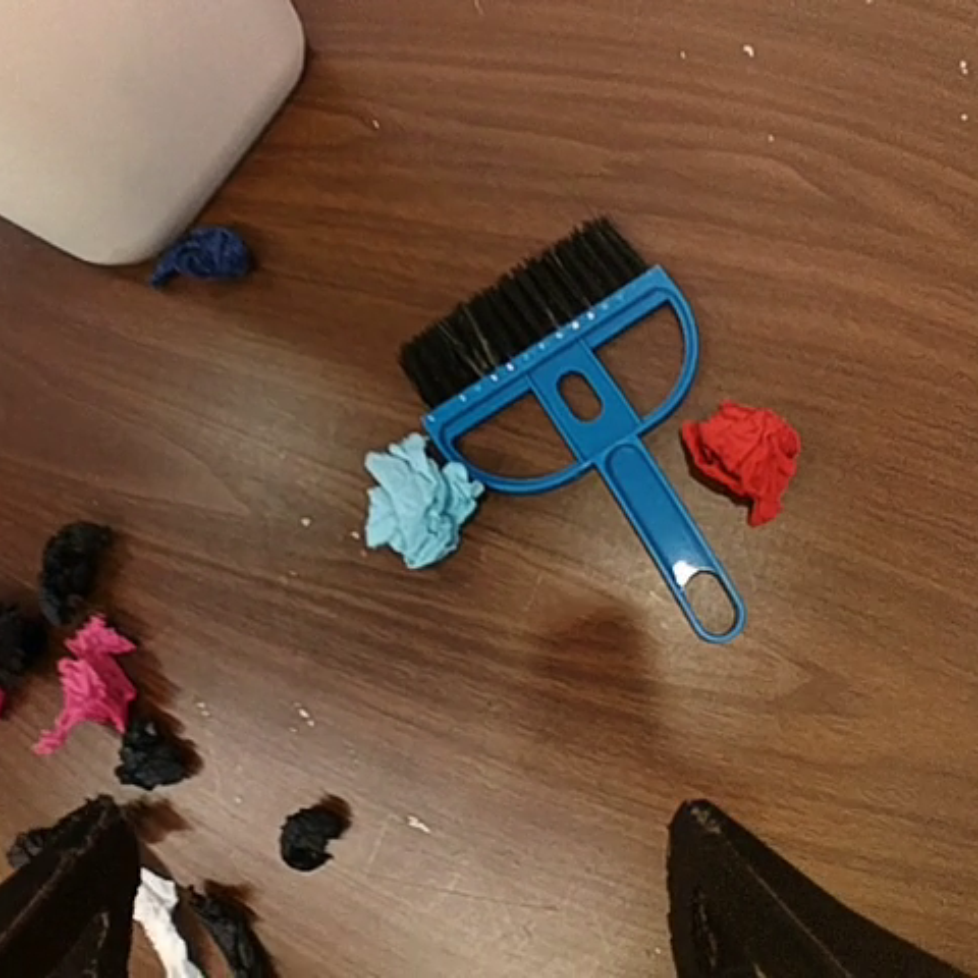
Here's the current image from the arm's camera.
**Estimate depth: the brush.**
24.4 cm

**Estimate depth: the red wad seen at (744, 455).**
19.6 cm

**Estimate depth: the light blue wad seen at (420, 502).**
23.6 cm

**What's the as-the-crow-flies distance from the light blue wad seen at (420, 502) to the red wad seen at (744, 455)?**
10.9 cm

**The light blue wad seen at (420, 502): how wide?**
3.5 cm

